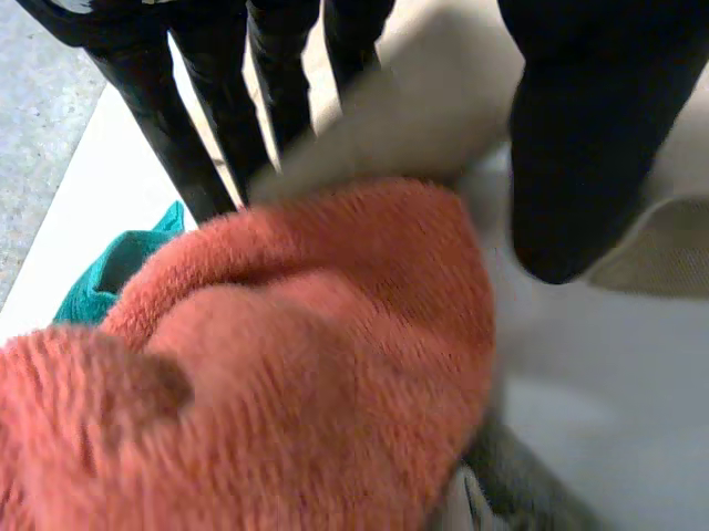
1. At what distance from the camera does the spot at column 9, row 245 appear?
Roughly 54.4 centimeters from the viewpoint.
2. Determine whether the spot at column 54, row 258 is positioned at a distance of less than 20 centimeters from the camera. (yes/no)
no
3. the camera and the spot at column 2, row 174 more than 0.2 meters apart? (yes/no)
yes
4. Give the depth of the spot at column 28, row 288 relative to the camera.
About 52.4 centimeters from the camera.
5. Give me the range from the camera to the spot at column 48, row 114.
Maybe 53.6 centimeters.
